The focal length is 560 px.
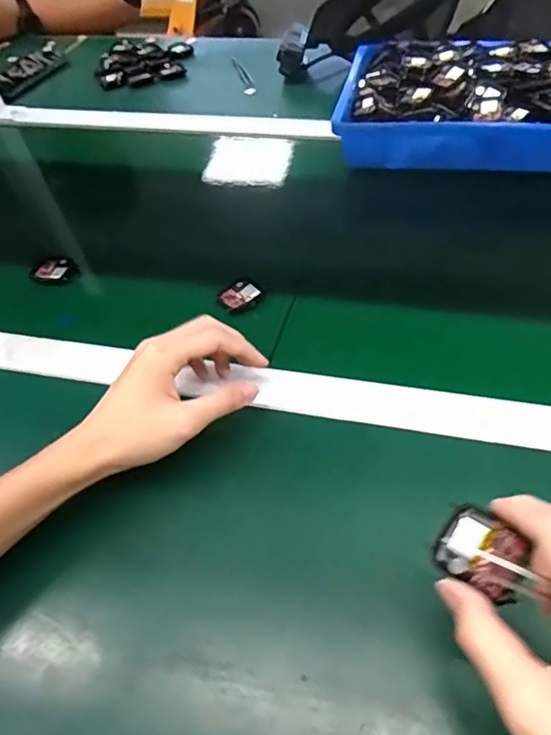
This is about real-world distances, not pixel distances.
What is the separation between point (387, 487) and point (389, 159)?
397 mm

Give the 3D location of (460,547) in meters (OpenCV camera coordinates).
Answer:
(0.094, 0.091, 0.275)

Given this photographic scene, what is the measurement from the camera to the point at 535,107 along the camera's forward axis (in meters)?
0.601

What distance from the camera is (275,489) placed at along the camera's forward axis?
503mm

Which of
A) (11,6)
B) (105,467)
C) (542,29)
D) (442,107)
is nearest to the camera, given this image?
(105,467)

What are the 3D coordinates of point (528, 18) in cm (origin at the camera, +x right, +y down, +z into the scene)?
(35.4, -48.8, 73.3)

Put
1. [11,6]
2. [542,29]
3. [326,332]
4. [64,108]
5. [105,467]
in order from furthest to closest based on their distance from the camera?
[11,6]
[64,108]
[542,29]
[326,332]
[105,467]

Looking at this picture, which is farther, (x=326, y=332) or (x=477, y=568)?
(x=326, y=332)

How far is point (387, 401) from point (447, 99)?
1.339ft

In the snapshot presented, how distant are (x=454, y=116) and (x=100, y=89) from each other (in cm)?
61.5

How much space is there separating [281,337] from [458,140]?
324 millimetres

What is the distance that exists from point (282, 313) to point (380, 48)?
1.499ft

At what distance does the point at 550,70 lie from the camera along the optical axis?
2.080ft

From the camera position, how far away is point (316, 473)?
1.648 ft

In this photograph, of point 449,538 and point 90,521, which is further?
point 90,521

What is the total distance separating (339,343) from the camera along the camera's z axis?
0.555 metres

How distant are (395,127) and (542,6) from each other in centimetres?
33.0

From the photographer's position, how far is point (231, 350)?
454 millimetres

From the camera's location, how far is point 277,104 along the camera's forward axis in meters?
0.909

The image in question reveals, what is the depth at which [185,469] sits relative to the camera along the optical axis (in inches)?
18.92

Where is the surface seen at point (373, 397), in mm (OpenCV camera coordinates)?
(86, 26, 476)

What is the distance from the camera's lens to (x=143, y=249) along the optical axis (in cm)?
152.4

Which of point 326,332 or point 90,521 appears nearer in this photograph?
point 90,521
